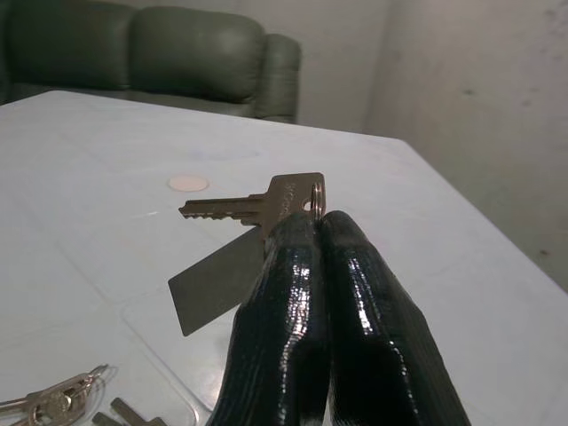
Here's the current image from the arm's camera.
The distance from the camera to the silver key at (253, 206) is 136 mm.
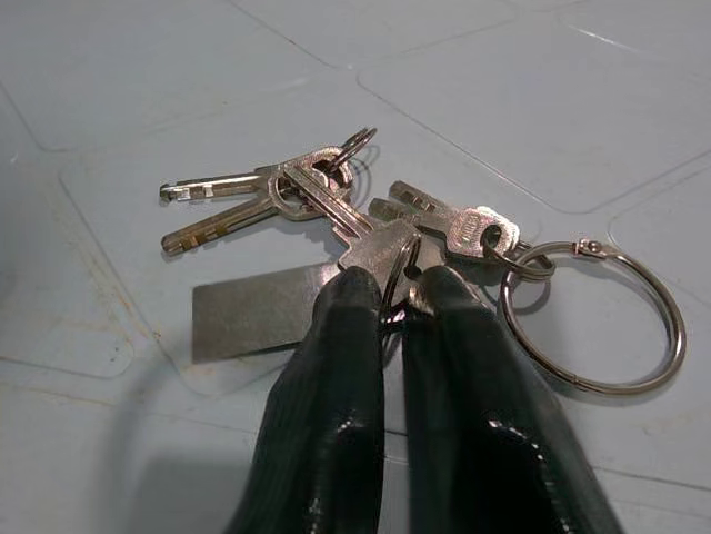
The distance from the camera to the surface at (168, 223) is 121 mm.
